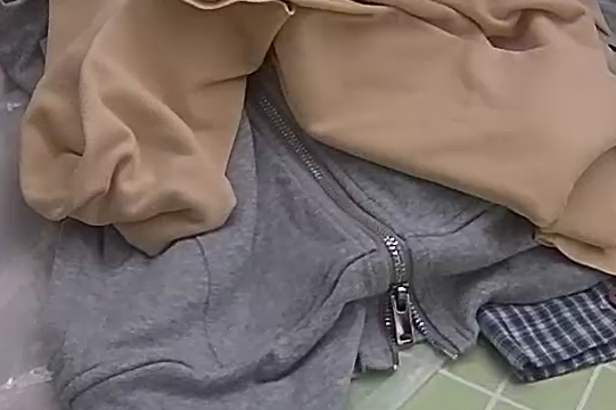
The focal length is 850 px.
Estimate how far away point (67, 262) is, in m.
0.433
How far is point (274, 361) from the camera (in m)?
0.381
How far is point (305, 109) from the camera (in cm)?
44.0
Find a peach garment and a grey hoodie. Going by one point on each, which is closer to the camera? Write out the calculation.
Peach garment: at (427, 13), depth ~ 43.5 cm
Grey hoodie: at (205, 362), depth ~ 38.2 cm
Compare the depths: 38.2 < 43.5
Closer: grey hoodie
